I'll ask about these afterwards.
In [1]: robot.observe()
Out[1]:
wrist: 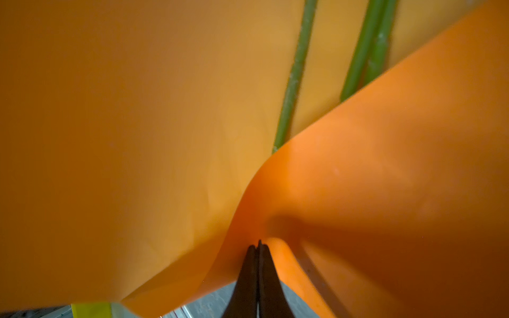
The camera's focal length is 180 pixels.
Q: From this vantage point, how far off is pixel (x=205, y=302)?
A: 195 mm
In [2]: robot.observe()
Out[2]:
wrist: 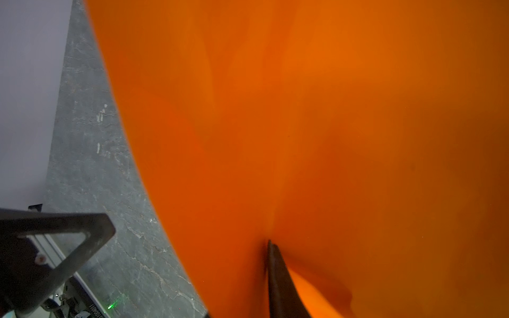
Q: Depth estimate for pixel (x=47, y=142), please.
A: 378 mm
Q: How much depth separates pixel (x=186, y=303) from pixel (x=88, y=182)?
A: 88 mm
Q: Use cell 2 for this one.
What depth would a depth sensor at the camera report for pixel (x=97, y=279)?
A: 319 mm
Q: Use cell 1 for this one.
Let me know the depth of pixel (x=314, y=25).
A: 76 mm
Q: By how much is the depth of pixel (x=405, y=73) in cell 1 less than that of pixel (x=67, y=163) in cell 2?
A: 290 mm
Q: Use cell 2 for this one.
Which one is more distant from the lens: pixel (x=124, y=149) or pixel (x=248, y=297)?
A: pixel (x=124, y=149)
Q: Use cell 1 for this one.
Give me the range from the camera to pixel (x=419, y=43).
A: 59 mm
